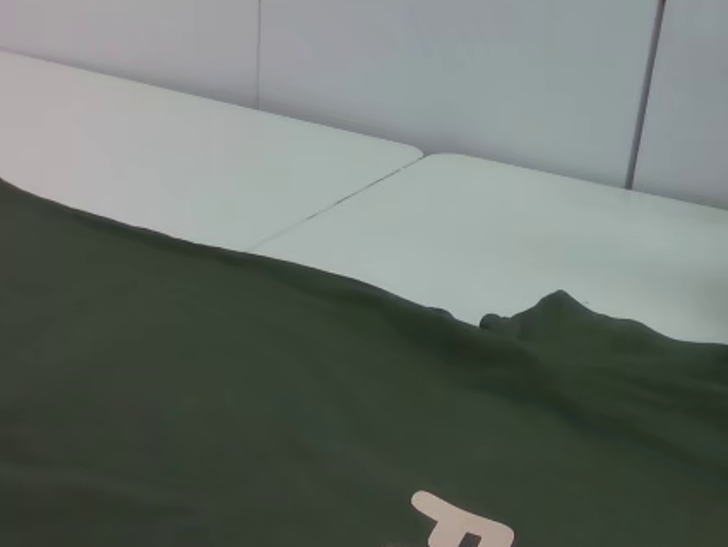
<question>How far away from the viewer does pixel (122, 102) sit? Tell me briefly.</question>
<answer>Pixel (122, 102) is at a depth of 1001 millimeters.</answer>
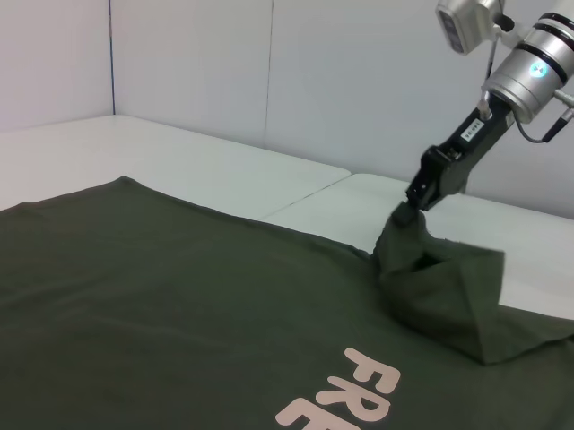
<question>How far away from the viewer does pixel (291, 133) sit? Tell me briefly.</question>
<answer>Pixel (291, 133) is at a depth of 986 millimeters.</answer>
